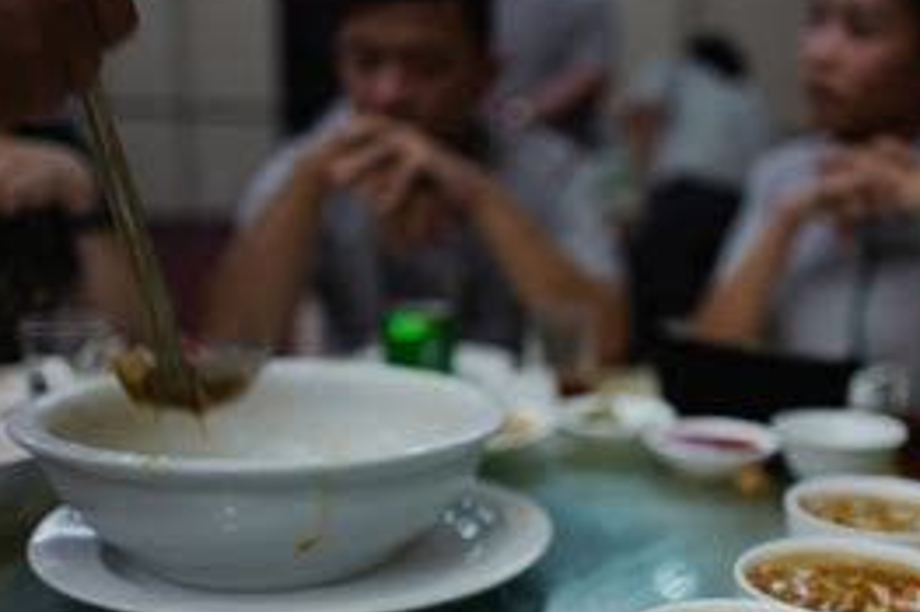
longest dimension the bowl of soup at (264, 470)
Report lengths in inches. 8
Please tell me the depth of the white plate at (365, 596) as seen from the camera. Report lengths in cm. 89
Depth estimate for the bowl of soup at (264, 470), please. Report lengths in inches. 32
